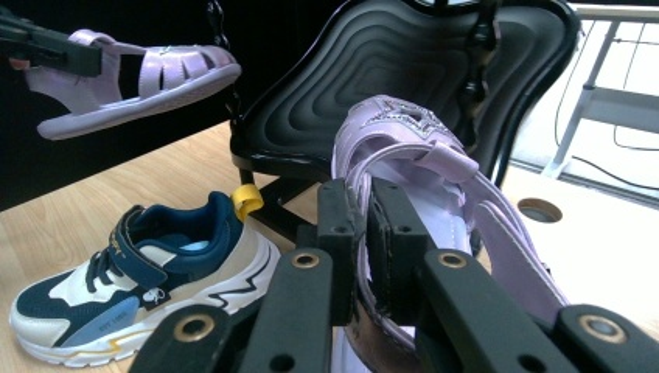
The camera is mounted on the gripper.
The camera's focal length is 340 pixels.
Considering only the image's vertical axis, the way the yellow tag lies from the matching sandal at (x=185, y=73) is down.
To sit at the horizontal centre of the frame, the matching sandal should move right.
